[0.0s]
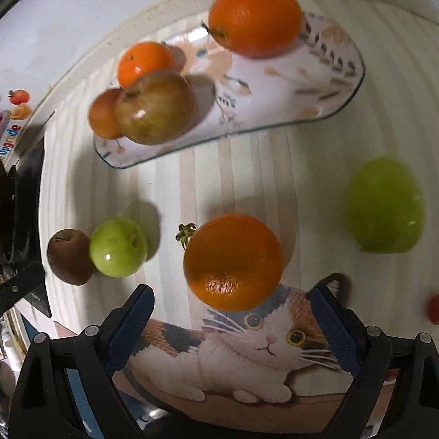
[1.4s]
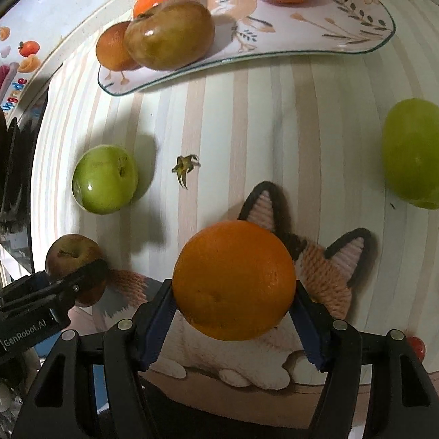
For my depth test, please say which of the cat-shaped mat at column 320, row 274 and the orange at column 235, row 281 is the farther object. The cat-shaped mat
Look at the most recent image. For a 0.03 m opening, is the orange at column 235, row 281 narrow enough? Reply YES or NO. NO
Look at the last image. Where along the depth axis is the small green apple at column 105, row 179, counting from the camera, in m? 0.117 m
